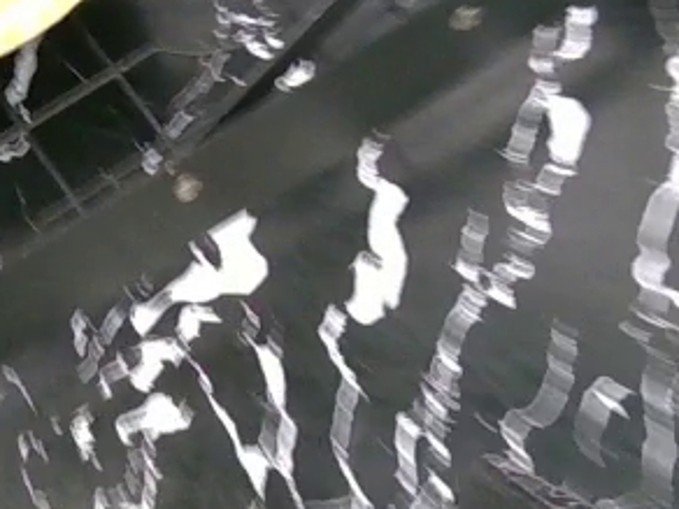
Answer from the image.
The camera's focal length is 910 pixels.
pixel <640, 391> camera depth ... 30.6cm
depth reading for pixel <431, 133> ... 33.9cm
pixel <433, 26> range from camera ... 26.8cm
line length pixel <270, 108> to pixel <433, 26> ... 5.5cm
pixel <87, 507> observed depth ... 27.2cm
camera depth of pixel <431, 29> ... 26.8cm
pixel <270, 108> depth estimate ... 24.6cm
